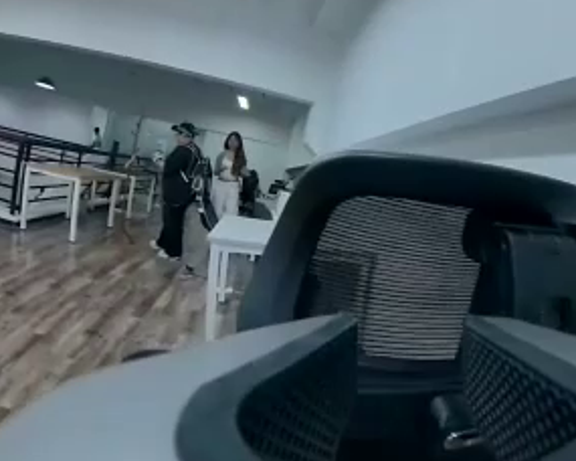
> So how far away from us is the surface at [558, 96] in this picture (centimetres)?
55.8 cm
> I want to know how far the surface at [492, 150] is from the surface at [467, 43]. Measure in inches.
17.6 in
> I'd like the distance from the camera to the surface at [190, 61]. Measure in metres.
3.422 m
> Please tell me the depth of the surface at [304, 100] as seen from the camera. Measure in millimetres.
3584 mm
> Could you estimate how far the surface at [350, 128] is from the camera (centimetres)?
236.1 cm
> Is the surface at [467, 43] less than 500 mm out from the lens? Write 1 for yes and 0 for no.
0
